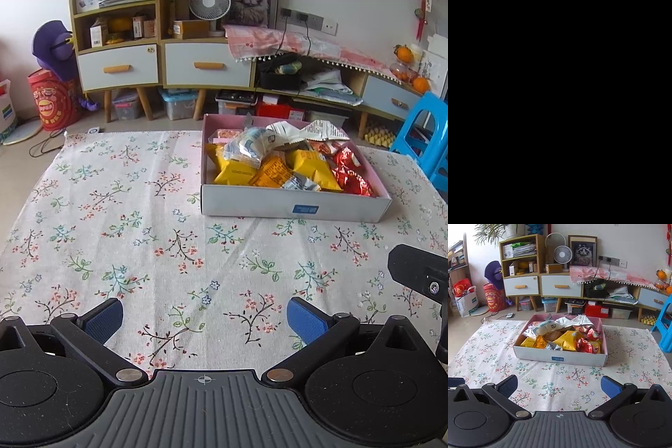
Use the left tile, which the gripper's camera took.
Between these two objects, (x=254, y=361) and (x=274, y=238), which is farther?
(x=274, y=238)

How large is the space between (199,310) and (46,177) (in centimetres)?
33.7

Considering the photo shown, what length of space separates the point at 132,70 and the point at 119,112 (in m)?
0.260

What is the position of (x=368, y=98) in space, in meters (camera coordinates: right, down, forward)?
(0.720, -0.621, 1.013)

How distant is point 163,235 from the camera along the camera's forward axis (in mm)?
287

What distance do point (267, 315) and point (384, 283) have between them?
15.4 cm

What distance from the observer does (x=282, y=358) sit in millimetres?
203

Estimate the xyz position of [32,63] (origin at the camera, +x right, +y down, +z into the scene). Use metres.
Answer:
(-1.079, -0.969, 0.962)

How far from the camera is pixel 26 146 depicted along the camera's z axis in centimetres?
102.4

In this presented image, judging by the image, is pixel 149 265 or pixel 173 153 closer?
pixel 149 265

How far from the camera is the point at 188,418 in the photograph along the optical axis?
42 mm

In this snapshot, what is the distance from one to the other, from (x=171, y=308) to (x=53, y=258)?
15.7 centimetres

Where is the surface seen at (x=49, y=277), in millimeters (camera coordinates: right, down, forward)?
(-193, 58, 235)

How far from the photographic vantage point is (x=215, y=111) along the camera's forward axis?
3.940 feet

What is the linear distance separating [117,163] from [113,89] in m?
0.860

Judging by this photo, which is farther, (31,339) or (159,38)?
(159,38)

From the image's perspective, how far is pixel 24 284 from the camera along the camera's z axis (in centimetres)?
22.3

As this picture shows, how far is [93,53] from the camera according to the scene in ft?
2.707

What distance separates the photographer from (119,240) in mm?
278

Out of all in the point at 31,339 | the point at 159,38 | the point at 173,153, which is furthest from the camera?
the point at 159,38

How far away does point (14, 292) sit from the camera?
214mm

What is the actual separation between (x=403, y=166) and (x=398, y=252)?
50.7cm

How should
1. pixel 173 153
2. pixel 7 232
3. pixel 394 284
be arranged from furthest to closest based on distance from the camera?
pixel 7 232 → pixel 173 153 → pixel 394 284
